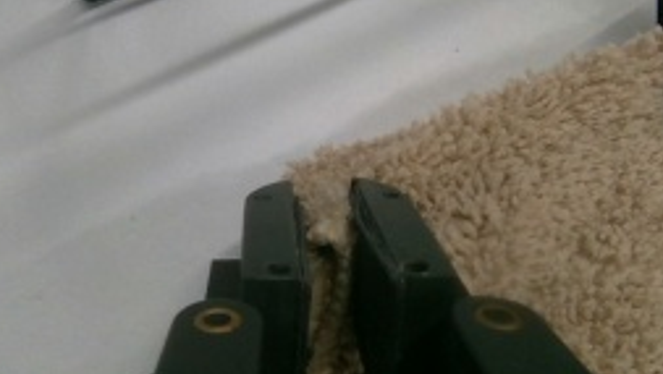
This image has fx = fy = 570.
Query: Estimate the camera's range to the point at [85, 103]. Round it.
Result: The point at [85, 103] sits about 11 centimeters away.
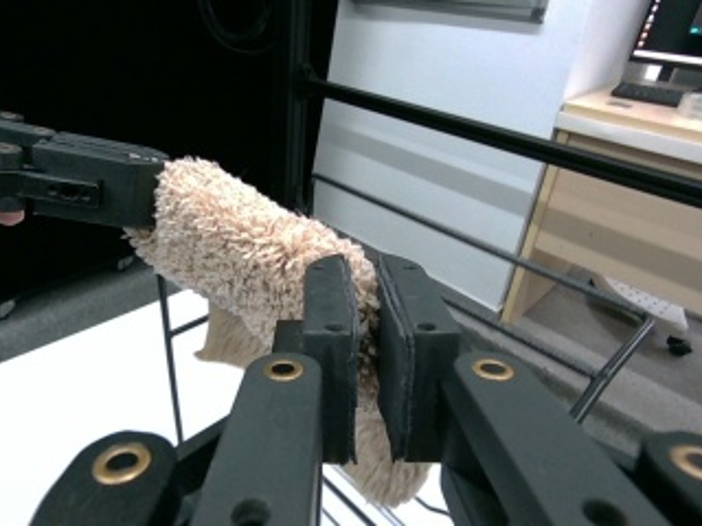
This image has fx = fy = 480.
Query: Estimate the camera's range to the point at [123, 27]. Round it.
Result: The point at [123, 27] sits about 117 centimeters away.
